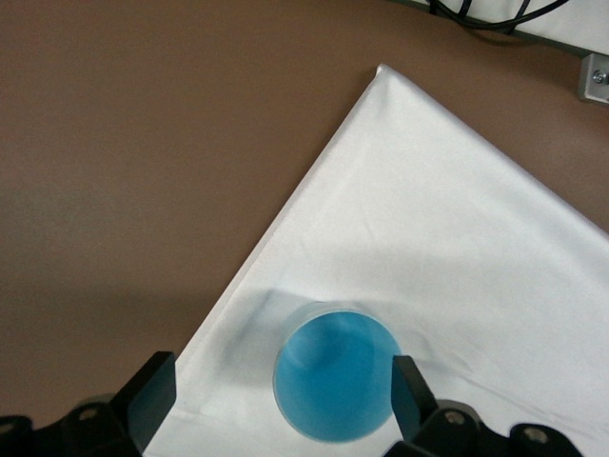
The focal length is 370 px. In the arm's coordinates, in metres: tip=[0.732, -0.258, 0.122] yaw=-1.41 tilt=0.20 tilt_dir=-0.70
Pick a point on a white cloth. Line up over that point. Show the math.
White cloth: pixel (413, 223)
Where the gripper would land: (270, 320)
Offset right in the image ~ 0.119 m
Offset up in the image ~ 0.074 m
Image right, in the arm's axes = (cos(yaw), sin(yaw)) = (cos(-1.41), sin(-1.41)) = (0.160, -0.987)
Image up, in the arm's axes = (-sin(yaw), cos(yaw)) = (0.987, 0.160)
Move = offset right * image right + offset up * image up = 0.119 * (0.160, -0.987) + 0.074 * (0.987, 0.160) = (0.092, -0.106) m
New position = tip + move = (0.732, -0.258) + (0.092, -0.106) = (0.824, -0.364) m
Distance to move = sqrt(0.092**2 + (-0.106)**2) = 0.140 m
Lined up before the move (within 0.02 m)? 0.140 >= 0.02, so no
